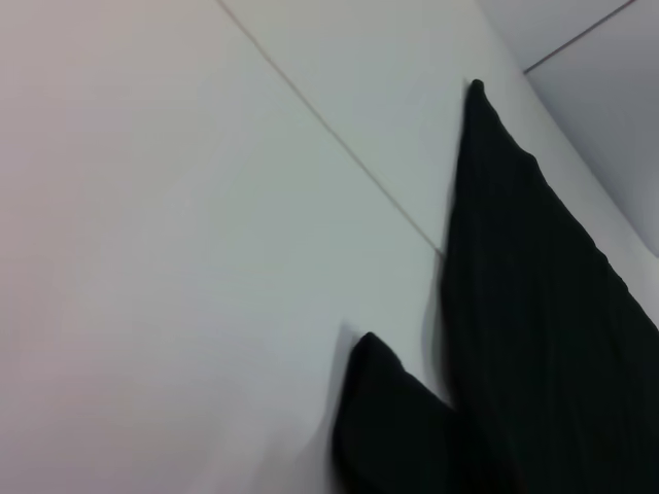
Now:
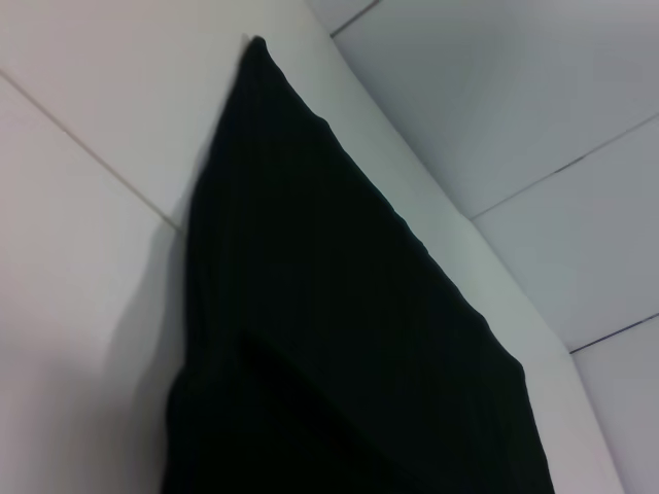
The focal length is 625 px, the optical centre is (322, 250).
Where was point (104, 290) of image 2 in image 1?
[406, 309]
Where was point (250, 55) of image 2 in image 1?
[472, 99]
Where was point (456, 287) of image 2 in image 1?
[655, 326]
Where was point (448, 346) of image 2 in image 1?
[654, 385]
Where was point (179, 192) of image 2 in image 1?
[440, 227]
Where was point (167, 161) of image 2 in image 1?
[429, 199]
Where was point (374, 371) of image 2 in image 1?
[598, 402]
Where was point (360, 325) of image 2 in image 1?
[583, 357]
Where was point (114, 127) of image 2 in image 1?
[395, 171]
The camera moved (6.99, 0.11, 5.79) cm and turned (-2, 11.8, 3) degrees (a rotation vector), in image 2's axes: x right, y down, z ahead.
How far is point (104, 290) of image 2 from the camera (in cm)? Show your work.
In image 1: (406, 309)
Lens distortion: small
Corrected for the turn = (406, 309) rotated by (2, -11.8, -3) degrees = (279, 286)
Parallax in x = 279 - 104 = 175 px
Pixels from centre = 279 - 322 = -43 px
Depth = (focal length · move right - pixels from centre · move ahead) / parallax = (625 · 6.99 - (-43) · 5.79) / 175 = (4368.75 - (-248.97)) / 175 = 4617.72 / 175 = 26.4 cm
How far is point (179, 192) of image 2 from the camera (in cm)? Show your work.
In image 1: (440, 227)
Lens distortion: small
Corrected for the turn = (440, 227) rotated by (2, -11.8, -3) degrees = (308, 203)
Parallax in x = 308 - 179 = 129 px
Pixels from centre = 308 - 322 = -14 px
Depth = (focal length · move right - pixels from centre · move ahead) / parallax = (625 · 6.99 - (-14) · 5.79) / 129 = (4368.75 - (-81.06)) / 129 = 4449.81 / 129 = 34.5 cm
